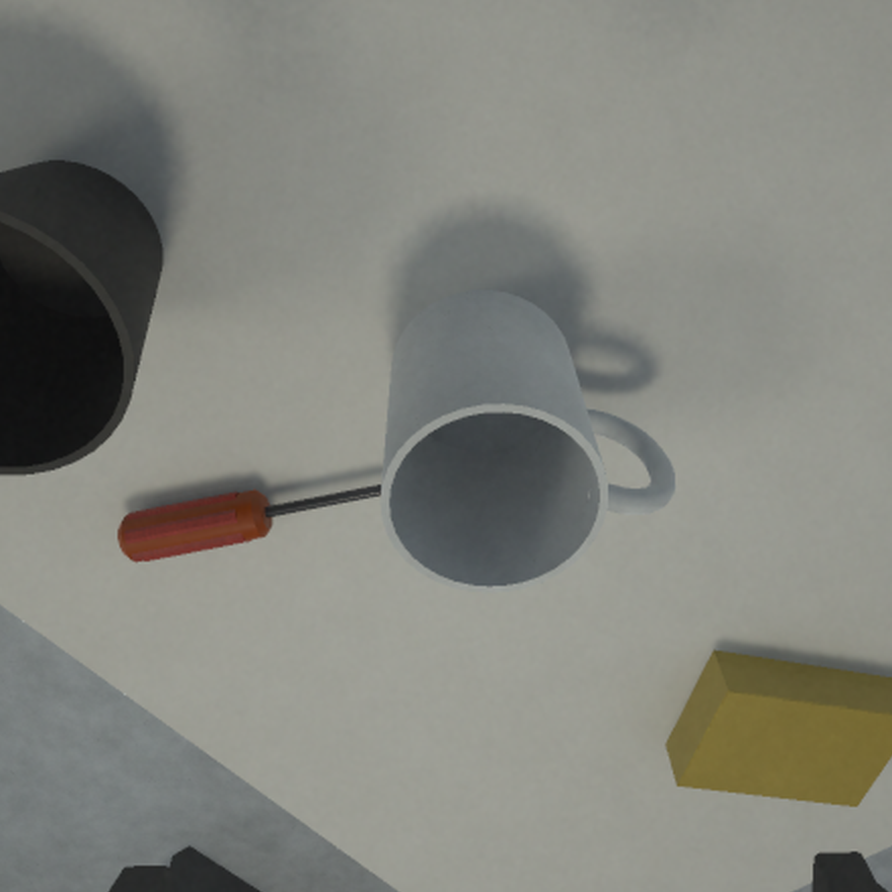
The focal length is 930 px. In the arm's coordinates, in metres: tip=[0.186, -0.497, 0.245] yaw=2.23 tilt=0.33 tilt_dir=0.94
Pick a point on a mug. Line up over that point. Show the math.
Mug: pixel (499, 467)
Where the gripper would land: (455, 290)
Error right in the image: about 0.014 m
Error up in the image: about -0.075 m
Image right, in the arm's axes = (cos(yaw), sin(yaw)) = (cos(2.23), sin(2.23)) = (-0.612, 0.790)
Image up, in the arm's axes = (-sin(yaw), cos(yaw)) = (-0.790, -0.612)
Move = error right * image right + error up * image up = 0.014 * (-0.612, 0.790) + (-0.075) * (-0.790, -0.612) = (0.051, 0.057) m
Goal = tip + move = (0.186, -0.497) + (0.051, 0.057) = (0.237, -0.440) m
Length of the move = sqrt(0.051^2 + 0.057^2) = 0.076 m
Lined up to begin with (within 0.02 m)? 0.076 >= 0.02, so no
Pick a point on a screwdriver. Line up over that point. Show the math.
Screwdriver: pixel (213, 522)
Where the gripper would land: (455, 290)
Error right in the image: about -0.111 m
Error up in the image: about -0.091 m
Image right, in the arm's axes = (cos(yaw), sin(yaw)) = (cos(2.23), sin(2.23)) = (-0.612, 0.790)
Image up, in the arm's axes = (-sin(yaw), cos(yaw)) = (-0.790, -0.612)
Move = error right * image right + error up * image up = -0.111 * (-0.612, 0.790) + (-0.091) * (-0.790, -0.612) = (0.140, -0.032) m
Goal = tip + move = (0.186, -0.497) + (0.140, -0.032) = (0.326, -0.529) m
Length of the move = sqrt(0.140^2 + (-0.032)^2) = 0.144 m
Lined up to begin with (within 0.02 m)? 0.144 >= 0.02, so no
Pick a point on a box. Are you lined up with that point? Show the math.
Box: pixel (787, 730)
Where the gripper would land: (455, 290)
Error right in the image: about 0.160 m
Error up in the image: about -0.247 m
Image right, in the arm's axes = (cos(yaw), sin(yaw)) = (cos(2.23), sin(2.23)) = (-0.612, 0.790)
Image up, in the arm's axes = (-sin(yaw), cos(yaw)) = (-0.790, -0.612)
Move = error right * image right + error up * image up = 0.160 * (-0.612, 0.790) + (-0.247) * (-0.790, -0.612) = (0.097, 0.278) m
Goal = tip + move = (0.186, -0.497) + (0.097, 0.278) = (0.283, -0.219) m
Length of the move = sqrt(0.097^2 + 0.278^2) = 0.294 m
Lined up (within 0.02 m)? 0.294 >= 0.02, so no
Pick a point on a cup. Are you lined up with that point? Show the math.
Cup: pixel (17, 317)
Where the gripper would land: (455, 290)
Error right in the image: about -0.165 m
Error up in the image: about 0.006 m (as if seen from straight overhead; perspective puts the point's pixel below the landing spot)
Image right, in the arm's axes = (cos(yaw), sin(yaw)) = (cos(2.23), sin(2.23)) = (-0.612, 0.790)
Image up, in the arm's axes = (-sin(yaw), cos(yaw)) = (-0.790, -0.612)
Move = error right * image right + error up * image up = -0.165 * (-0.612, 0.790) + 0.006 * (-0.790, -0.612) = (0.096, -0.134) m
Goal = tip + move = (0.186, -0.497) + (0.096, -0.134) = (0.282, -0.631) m
Length of the move = sqrt(0.096^2 + (-0.134)^2) = 0.165 m
Lined up (within 0.02 m)? 0.165 >= 0.02, so no
